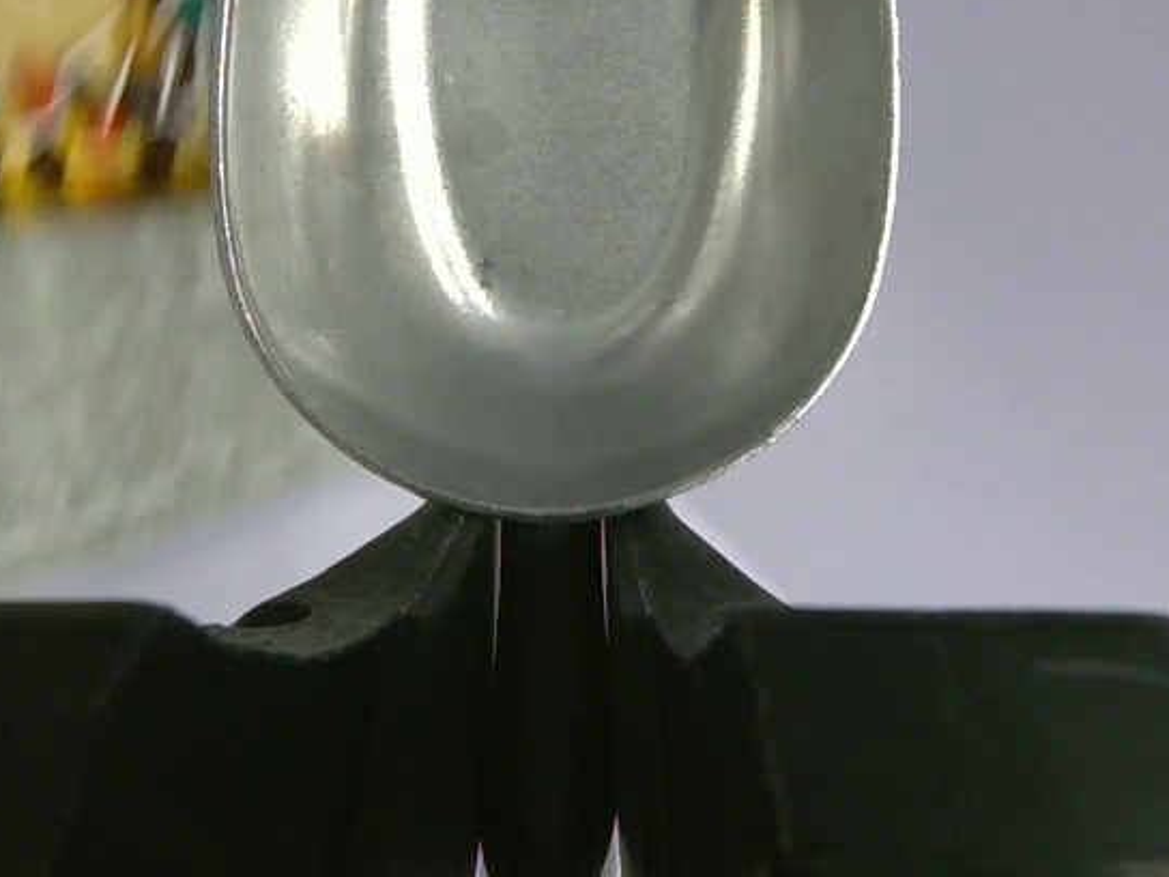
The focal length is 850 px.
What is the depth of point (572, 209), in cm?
12.6
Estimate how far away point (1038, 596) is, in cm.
54.4
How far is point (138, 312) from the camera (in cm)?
42.1
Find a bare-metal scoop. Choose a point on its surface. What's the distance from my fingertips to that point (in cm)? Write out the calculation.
Where the fingertips would meet: at (555, 461), depth ≈ 14.9 cm
Bare-metal scoop: at (553, 112), depth ≈ 12.3 cm
Ahead = object depth − fingertip depth = 12.3 − 14.9 = -2.6 cm
Right of the fingertips ≈ 0.1 cm
Down from the fingertips ≈ -5.4 cm
Total distance = √(ahead² + right² + down²) = √((-2.6)² + 0.1² + (-5.4)²) = 6.0 cm
